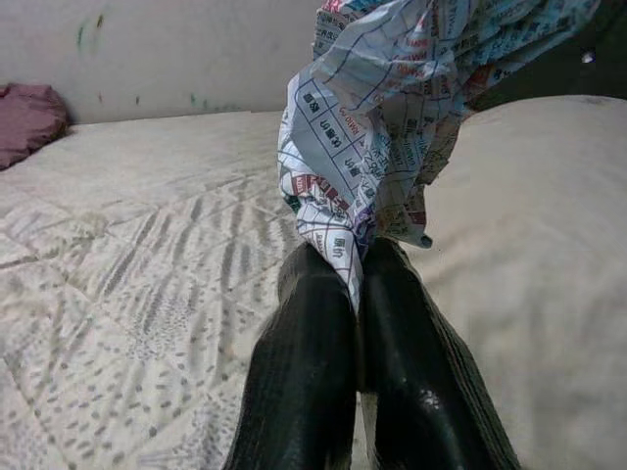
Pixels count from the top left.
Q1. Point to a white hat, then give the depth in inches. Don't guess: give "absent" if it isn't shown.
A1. absent

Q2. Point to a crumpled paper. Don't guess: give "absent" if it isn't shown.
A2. x=392, y=127

